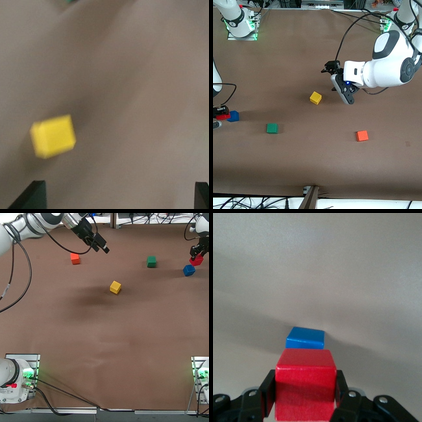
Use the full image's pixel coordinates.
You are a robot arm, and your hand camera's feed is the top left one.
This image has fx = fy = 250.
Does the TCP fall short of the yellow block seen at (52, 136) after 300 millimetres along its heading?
No
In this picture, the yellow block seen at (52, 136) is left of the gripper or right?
Left
